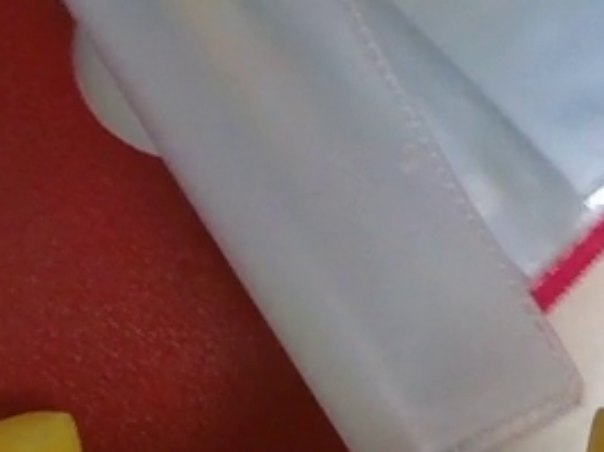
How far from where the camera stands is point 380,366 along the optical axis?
3.90 inches

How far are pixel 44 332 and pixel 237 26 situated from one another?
0.136ft

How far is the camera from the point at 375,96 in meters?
0.105

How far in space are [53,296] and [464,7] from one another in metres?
0.064

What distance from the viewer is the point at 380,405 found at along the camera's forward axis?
0.099 metres

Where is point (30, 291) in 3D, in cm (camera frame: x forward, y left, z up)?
(10.5, 3.1, -0.7)

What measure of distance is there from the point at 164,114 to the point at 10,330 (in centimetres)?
3.0

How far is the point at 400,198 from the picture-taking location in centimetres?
10.2

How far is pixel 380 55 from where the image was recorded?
0.359ft

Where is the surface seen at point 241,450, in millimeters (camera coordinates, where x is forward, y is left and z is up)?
(106, 7, -25)

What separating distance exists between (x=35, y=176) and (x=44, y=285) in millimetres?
13

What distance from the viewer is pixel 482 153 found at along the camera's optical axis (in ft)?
0.375

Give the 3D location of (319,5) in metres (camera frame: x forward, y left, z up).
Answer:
(0.105, -0.002, 0.026)

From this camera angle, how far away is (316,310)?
100 mm

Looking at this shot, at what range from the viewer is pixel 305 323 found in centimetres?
10.0

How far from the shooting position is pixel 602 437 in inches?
3.50

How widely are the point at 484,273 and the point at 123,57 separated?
0.157 ft

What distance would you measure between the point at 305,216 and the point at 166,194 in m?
0.019
